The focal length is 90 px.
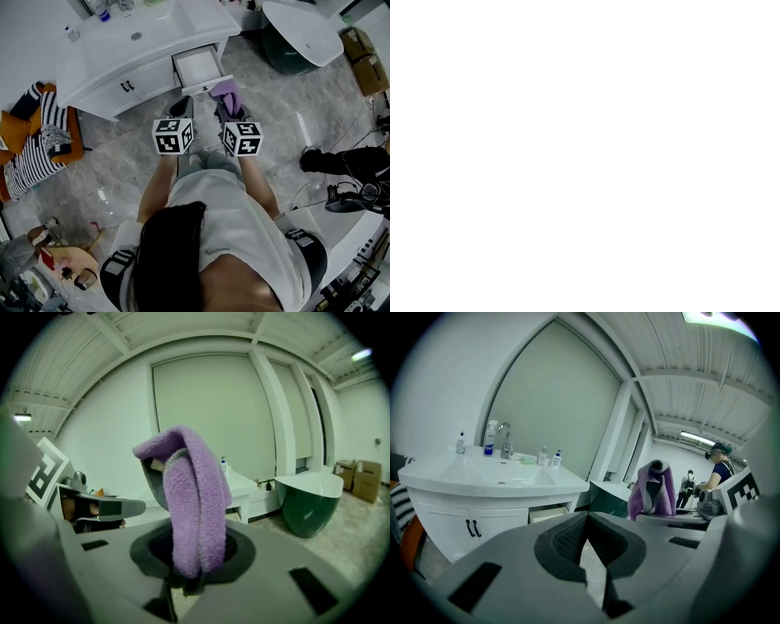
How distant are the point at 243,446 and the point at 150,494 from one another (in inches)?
44.64

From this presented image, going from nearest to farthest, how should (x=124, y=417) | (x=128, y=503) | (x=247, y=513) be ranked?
(x=128, y=503), (x=247, y=513), (x=124, y=417)

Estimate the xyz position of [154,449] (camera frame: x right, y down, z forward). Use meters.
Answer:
(-0.045, -0.021, 0.093)

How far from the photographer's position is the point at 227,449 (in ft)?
3.556

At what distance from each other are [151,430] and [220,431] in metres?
0.786

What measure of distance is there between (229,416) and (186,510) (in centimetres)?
123.1

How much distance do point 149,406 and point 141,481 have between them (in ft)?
2.875

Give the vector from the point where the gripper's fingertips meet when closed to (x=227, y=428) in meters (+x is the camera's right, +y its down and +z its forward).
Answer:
(0.393, -0.544, 0.927)

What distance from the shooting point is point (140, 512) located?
0.128 metres

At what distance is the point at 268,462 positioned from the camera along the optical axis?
1094 mm

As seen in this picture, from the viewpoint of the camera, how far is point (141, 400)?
820 millimetres

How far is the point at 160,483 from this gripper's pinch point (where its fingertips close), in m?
0.052

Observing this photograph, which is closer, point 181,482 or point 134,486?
point 181,482

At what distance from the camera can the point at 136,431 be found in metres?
0.875

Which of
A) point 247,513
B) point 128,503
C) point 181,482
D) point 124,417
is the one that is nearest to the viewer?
point 181,482

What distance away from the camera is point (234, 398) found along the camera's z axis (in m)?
0.949

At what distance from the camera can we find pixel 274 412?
89.4 centimetres

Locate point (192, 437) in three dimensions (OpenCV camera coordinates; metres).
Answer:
(-0.002, -0.027, 0.074)

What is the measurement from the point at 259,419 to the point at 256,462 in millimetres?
576

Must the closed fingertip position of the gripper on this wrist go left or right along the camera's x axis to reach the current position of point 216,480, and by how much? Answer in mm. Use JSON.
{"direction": "right", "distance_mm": 22}

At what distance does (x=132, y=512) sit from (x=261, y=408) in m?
1.568

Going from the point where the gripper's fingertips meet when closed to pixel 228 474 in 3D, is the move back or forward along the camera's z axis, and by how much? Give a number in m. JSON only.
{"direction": "forward", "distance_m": 0.672}

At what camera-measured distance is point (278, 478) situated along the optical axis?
0.734 m

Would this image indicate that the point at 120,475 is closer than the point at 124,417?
No

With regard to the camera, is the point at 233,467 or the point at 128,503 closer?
the point at 128,503

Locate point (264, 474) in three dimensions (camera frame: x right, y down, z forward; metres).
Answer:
(0.969, 0.077, 1.129)

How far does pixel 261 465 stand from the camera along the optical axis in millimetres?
1108
